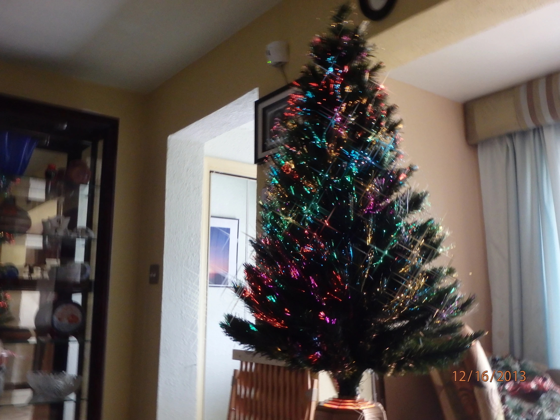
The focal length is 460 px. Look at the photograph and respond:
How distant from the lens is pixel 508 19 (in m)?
1.31

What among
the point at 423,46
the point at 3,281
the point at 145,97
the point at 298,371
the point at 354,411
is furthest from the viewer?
the point at 145,97

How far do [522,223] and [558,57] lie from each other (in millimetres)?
733

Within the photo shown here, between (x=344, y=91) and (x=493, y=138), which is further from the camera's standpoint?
(x=493, y=138)

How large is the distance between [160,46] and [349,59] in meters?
1.39

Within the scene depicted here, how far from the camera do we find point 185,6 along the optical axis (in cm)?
185

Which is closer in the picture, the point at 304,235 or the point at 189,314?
the point at 304,235

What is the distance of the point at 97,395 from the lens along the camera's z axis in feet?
6.25

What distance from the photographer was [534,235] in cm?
210

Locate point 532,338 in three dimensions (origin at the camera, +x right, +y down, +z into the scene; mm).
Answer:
(1113, 567, 2025)

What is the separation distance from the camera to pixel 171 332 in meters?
2.29

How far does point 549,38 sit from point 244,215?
1.98m

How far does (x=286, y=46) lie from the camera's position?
1.72m

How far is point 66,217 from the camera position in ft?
6.69

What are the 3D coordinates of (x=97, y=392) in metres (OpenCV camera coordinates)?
(-0.76, 0.76, 1.91)

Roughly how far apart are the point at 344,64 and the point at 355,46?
51 millimetres

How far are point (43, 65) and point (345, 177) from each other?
2054mm

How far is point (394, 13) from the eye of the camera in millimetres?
1366

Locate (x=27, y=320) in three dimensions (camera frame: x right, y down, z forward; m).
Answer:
(-1.05, 0.46, 1.90)

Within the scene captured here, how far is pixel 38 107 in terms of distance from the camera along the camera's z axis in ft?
6.34

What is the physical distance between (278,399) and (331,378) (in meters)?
0.48

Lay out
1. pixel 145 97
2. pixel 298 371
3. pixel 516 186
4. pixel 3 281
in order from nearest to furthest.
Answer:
pixel 298 371 → pixel 3 281 → pixel 516 186 → pixel 145 97

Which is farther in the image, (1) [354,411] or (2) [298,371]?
(2) [298,371]
